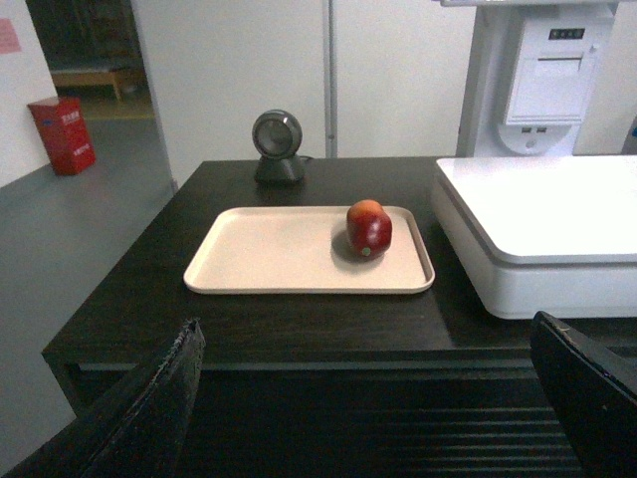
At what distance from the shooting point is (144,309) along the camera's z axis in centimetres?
44.8

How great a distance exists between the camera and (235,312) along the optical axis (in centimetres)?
44.2

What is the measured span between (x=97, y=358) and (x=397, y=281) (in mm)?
330

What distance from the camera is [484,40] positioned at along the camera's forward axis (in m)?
0.61

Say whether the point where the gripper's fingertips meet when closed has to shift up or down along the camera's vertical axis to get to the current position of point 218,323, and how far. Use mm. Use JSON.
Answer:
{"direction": "down", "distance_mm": 57}

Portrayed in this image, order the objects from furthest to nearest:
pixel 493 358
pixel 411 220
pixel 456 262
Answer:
pixel 411 220 → pixel 456 262 → pixel 493 358

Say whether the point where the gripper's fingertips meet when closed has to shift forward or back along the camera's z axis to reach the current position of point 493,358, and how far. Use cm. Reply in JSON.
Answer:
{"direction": "forward", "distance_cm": 28.4}

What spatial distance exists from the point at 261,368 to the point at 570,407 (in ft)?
1.10

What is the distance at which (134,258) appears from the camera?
54.4 cm

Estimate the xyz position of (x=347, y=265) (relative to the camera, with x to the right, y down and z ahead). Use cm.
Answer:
(2.5, 2.2, 51.2)

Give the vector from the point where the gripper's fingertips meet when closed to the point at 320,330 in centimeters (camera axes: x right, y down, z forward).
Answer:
(-1.6, 6.2, 31.3)

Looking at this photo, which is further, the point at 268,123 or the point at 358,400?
the point at 268,123

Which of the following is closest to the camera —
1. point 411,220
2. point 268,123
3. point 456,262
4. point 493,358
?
point 493,358

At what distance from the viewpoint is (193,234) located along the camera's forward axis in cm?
59.9

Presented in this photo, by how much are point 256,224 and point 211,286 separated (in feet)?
0.54

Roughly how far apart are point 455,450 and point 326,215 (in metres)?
0.36

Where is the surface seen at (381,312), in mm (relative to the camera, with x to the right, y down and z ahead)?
(58, 69, 434)

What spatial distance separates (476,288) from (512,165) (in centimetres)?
23.8

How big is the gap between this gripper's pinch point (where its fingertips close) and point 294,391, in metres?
0.33

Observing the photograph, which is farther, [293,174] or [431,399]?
[293,174]

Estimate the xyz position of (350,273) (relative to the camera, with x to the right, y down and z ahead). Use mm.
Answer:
(28, 31, 495)

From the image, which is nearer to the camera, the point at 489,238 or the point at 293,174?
the point at 489,238

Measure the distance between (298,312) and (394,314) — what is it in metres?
0.10

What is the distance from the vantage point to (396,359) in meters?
0.39

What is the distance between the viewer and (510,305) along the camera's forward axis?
1.264 feet

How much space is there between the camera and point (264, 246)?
0.56 metres

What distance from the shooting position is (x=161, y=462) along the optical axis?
80 millimetres
